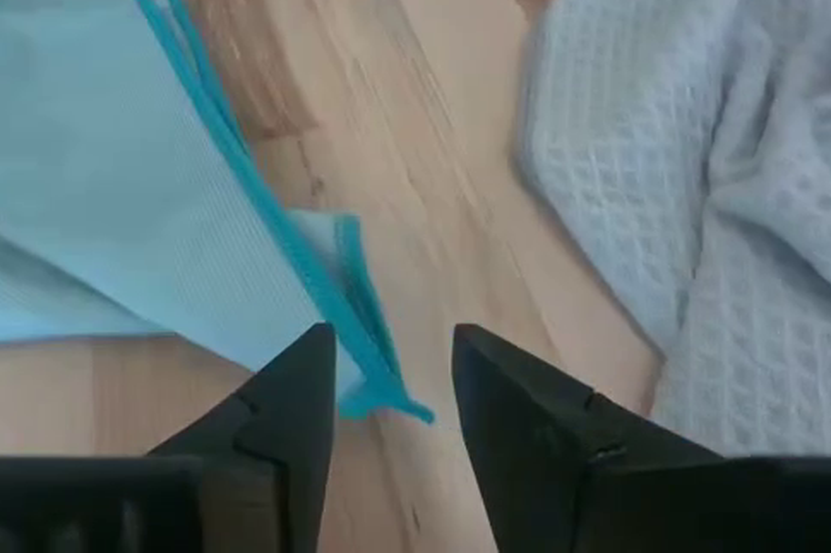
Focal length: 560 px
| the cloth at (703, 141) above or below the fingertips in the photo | Above |
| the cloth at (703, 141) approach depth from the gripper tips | 7cm |
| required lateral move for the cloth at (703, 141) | Right |
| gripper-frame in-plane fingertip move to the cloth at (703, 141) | Right by 10cm; up by 3cm |
